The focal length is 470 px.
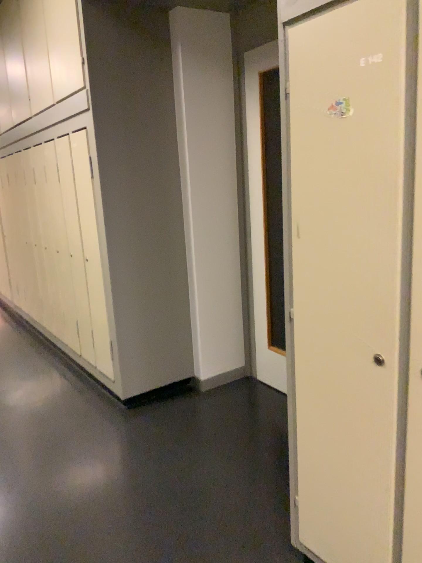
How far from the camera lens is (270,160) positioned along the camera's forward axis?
2.82 metres

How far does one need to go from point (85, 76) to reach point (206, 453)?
2.20 meters

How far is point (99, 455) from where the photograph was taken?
2518 mm

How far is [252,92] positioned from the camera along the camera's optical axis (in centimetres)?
288

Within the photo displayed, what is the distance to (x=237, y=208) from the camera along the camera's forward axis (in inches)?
125

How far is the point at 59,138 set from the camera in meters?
3.24

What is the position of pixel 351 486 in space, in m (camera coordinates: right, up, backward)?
(0.43, -0.64, -1.42)

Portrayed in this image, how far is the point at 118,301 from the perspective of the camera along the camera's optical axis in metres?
2.87

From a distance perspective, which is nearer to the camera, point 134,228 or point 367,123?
point 367,123

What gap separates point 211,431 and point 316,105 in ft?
6.49

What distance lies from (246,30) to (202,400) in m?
2.35

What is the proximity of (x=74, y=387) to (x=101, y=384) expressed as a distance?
0.20 metres

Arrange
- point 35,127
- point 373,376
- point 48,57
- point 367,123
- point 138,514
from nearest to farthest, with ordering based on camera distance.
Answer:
point 367,123, point 373,376, point 138,514, point 48,57, point 35,127

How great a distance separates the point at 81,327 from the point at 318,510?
2.33 m

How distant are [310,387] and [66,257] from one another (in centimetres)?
250

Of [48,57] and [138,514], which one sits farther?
[48,57]

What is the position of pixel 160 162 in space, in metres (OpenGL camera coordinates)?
(-0.31, 0.70, -2.94)

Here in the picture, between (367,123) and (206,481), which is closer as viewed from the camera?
(367,123)

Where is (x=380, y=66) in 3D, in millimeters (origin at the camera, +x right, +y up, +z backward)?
(409, 502, -1128)

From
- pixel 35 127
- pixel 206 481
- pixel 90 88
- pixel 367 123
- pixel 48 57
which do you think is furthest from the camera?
pixel 35 127

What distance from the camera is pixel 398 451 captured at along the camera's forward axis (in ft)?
4.12

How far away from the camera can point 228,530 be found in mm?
1939

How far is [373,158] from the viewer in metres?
1.18
